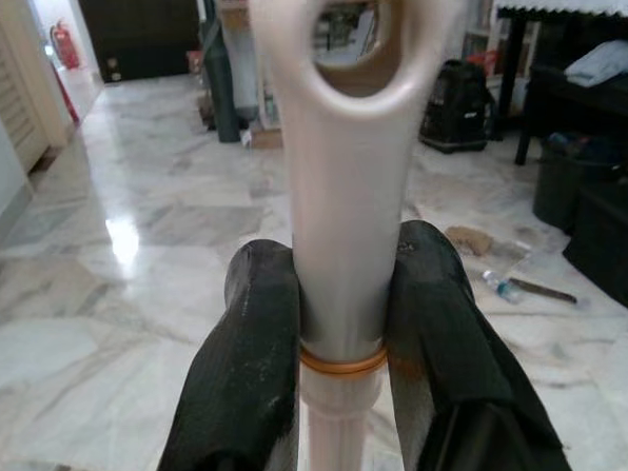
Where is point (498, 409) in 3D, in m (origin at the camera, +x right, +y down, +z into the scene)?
(0.037, 0.035, 0.086)

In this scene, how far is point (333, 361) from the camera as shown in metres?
0.09

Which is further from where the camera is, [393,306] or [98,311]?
[98,311]

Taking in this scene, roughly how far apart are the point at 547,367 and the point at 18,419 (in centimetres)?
123.0

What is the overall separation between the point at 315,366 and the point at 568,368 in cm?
114.4

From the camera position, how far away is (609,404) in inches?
37.05

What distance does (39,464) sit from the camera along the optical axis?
2.881 ft

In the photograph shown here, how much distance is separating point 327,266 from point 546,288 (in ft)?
4.51

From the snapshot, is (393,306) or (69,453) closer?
(393,306)

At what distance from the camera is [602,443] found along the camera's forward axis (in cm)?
87.0

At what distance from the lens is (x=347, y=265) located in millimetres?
78

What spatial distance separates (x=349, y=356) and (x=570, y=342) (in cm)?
120.9

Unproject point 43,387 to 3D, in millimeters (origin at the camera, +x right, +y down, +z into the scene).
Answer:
(-658, 370, 1038)

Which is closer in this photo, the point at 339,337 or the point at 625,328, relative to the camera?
the point at 339,337

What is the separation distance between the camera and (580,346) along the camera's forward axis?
1076 mm

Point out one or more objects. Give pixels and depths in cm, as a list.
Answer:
- broom handle (347,199): 7.0 cm

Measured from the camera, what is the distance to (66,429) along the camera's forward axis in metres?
0.94

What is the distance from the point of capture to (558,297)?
4.037 ft
